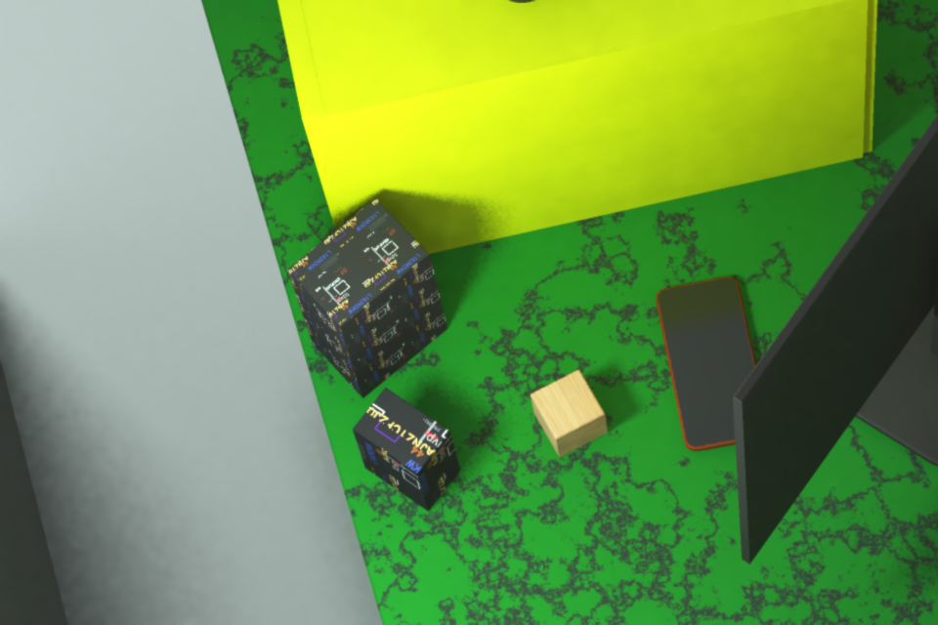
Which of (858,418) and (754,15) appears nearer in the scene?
(754,15)

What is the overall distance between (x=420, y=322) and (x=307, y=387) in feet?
2.56

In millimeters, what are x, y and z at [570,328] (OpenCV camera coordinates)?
(87, 14, 3187)

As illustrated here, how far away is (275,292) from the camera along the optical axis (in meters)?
3.95

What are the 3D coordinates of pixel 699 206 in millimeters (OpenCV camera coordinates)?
(201, -93, 3220)

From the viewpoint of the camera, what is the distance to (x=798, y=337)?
268.4 centimetres

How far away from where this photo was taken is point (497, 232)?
3.21m

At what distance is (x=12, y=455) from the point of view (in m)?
3.78

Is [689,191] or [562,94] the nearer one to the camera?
[562,94]

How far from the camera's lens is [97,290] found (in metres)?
3.97

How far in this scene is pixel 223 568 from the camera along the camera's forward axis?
3838mm

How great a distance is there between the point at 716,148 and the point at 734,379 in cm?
19.7

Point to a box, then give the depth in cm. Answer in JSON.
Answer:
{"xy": [368, 297], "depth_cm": 303.2}

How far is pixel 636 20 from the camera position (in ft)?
9.68

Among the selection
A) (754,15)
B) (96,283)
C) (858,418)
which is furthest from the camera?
(96,283)

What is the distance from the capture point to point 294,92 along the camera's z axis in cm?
329.6

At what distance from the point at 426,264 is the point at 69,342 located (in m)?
0.98

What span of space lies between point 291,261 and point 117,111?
86.6 centimetres
